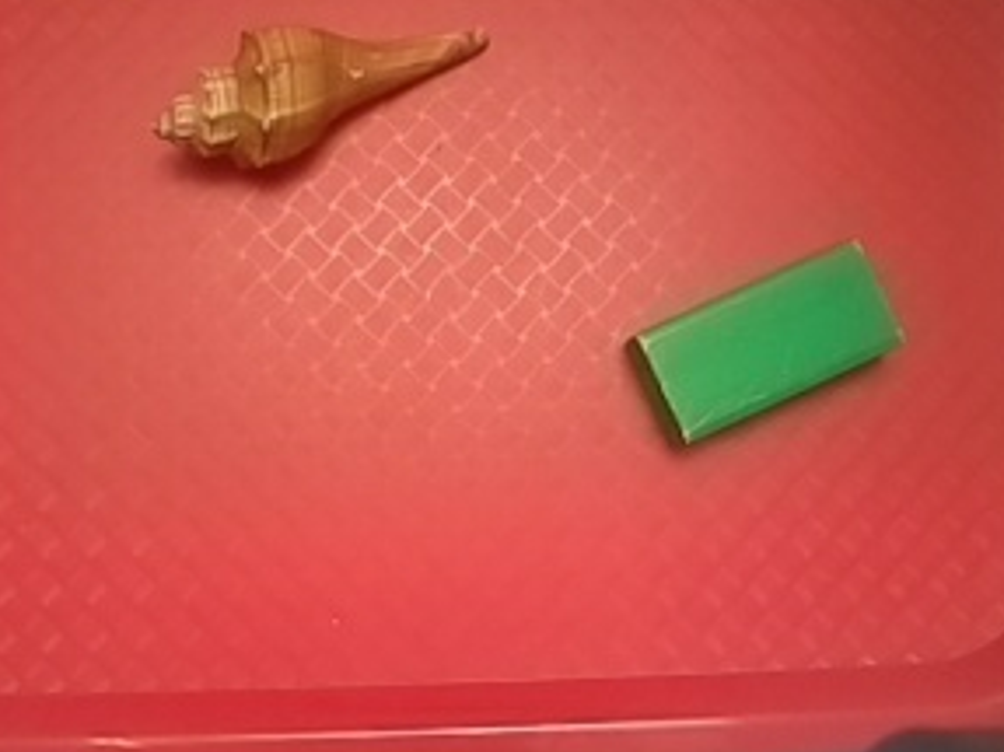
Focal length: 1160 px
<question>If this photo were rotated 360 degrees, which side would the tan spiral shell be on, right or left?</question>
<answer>left</answer>
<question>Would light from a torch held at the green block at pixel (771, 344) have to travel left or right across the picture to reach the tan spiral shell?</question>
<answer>left</answer>
